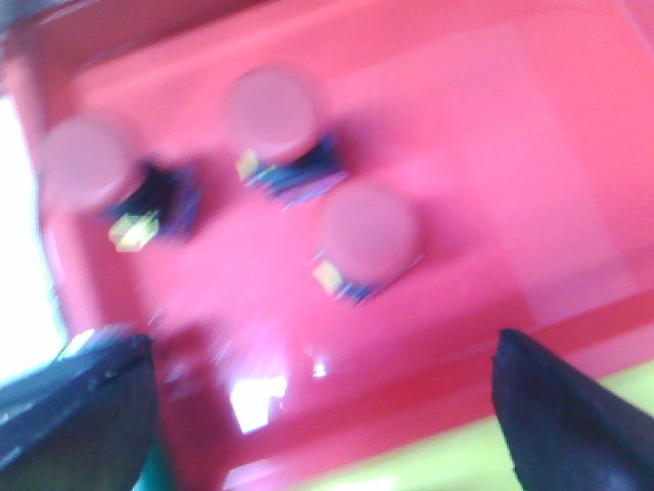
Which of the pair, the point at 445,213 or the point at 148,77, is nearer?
the point at 445,213

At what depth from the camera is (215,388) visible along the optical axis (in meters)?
0.240

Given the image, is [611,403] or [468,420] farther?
[468,420]

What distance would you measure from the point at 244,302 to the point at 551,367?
17.2 cm

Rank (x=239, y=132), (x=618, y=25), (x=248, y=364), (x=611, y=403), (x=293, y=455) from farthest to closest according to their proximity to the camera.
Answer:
(x=618, y=25) > (x=248, y=364) > (x=293, y=455) > (x=239, y=132) > (x=611, y=403)

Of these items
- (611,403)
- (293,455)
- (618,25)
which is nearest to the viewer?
(611,403)

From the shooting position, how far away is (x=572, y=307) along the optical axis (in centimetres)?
23.5

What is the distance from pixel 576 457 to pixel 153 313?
0.678ft

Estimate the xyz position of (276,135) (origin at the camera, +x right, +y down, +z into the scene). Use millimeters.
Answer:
(-17, -35, 182)

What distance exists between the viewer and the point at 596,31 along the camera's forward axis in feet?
0.865

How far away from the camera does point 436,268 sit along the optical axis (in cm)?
24.4

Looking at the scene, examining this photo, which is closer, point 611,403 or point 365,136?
point 611,403

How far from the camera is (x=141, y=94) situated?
27.4 cm

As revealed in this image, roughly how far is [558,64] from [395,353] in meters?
0.169

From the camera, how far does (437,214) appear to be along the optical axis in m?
0.250

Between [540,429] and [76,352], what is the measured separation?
0.153 metres

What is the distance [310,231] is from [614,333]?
5.52 inches

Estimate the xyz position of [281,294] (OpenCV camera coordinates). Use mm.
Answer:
(-21, 30, 247)

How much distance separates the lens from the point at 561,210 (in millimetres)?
246

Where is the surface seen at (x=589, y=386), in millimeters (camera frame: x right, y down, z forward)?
(47, 27, 89)

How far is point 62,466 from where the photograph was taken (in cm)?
7.7

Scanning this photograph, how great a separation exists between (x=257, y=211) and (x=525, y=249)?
0.133 m

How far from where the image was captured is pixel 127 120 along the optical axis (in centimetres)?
27.1
